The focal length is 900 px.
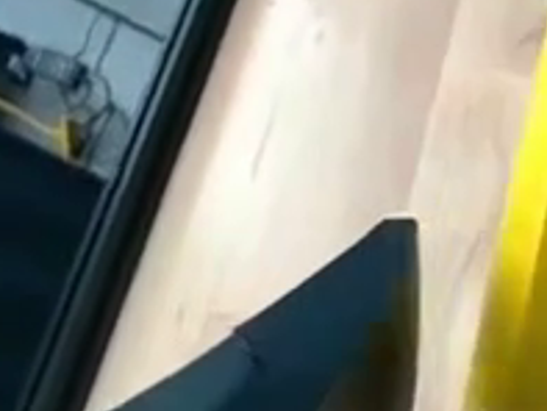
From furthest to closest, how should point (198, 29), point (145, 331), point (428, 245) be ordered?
point (198, 29), point (145, 331), point (428, 245)

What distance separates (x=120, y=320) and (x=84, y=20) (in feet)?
8.49

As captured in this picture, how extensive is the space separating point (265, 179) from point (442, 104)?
0.306 ft

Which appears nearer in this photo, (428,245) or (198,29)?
(428,245)

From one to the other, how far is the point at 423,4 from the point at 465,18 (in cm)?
2.8

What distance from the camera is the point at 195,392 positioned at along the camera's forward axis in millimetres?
70

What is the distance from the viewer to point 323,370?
7.2 centimetres

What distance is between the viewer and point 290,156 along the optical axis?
381mm

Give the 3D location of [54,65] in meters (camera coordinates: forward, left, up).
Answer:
(2.896, 0.638, 0.428)

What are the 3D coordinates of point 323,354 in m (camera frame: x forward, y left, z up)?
(0.075, -0.004, -0.012)

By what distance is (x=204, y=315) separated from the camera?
378 mm

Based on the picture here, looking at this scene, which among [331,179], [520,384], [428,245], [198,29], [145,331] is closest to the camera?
[520,384]

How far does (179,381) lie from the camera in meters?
0.07

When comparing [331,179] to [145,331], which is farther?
[145,331]

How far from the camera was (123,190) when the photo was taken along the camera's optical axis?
1.416ft

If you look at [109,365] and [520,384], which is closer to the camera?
[520,384]

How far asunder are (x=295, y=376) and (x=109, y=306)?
359mm

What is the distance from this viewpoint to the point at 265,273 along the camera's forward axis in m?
0.36

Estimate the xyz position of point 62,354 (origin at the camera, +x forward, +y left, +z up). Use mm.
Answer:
(412, 84, -60)

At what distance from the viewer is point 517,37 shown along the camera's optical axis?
309 mm

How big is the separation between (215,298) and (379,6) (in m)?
0.14

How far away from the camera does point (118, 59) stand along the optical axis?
8.615 feet

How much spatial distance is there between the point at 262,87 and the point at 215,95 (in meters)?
0.04
